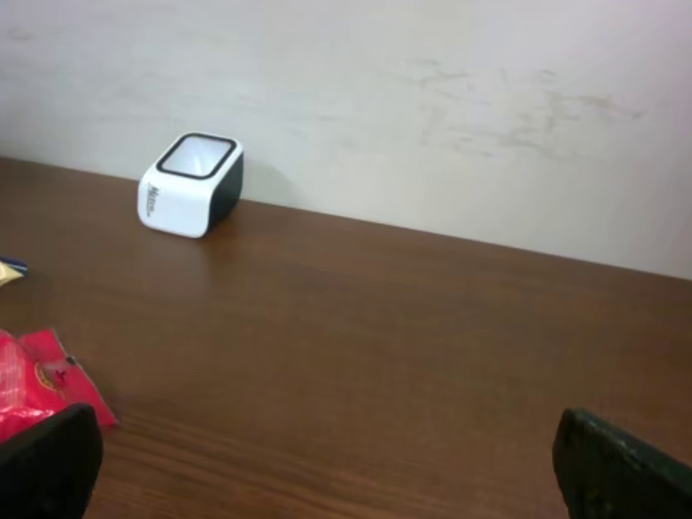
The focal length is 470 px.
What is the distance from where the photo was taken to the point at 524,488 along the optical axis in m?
0.298

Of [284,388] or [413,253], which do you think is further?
[413,253]

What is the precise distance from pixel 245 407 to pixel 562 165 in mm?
465

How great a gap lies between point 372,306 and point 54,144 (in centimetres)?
54.2

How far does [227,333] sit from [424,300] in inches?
7.96

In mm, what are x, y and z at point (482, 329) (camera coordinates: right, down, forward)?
(129, 66, 450)

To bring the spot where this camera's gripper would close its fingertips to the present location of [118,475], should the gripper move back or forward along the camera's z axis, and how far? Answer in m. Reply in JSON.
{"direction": "forward", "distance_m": 0.170}

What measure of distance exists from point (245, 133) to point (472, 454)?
47.3 centimetres

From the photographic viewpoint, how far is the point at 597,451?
0.083 m

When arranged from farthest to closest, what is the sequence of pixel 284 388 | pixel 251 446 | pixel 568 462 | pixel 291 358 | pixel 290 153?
pixel 290 153 > pixel 291 358 > pixel 284 388 > pixel 251 446 > pixel 568 462

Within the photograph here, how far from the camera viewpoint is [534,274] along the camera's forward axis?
0.563m

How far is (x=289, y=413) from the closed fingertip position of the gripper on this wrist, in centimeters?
24.4

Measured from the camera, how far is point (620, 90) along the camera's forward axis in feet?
1.713

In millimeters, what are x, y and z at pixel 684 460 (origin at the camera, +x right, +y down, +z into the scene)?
(238, 142, 337)

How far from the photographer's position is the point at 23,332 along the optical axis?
14.13 inches

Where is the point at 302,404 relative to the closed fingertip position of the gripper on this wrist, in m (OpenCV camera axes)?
(-0.027, 0.069, 0.239)

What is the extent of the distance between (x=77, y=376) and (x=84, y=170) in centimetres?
46.3

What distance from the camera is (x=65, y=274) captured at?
1.428 ft

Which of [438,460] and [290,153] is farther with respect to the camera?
[290,153]

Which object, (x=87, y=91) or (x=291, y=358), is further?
(x=87, y=91)

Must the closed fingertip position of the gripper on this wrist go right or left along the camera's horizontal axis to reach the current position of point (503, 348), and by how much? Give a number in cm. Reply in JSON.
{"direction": "right", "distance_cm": 14.6}

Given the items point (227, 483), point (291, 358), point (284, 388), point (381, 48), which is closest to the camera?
point (227, 483)

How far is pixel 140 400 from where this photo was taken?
31.5 cm

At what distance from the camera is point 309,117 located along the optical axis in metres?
0.591

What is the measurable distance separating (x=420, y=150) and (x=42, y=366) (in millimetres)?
459

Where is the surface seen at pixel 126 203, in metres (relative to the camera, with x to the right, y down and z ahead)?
(-0.285, -0.072, 0.593)

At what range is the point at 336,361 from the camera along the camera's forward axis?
1.248 ft
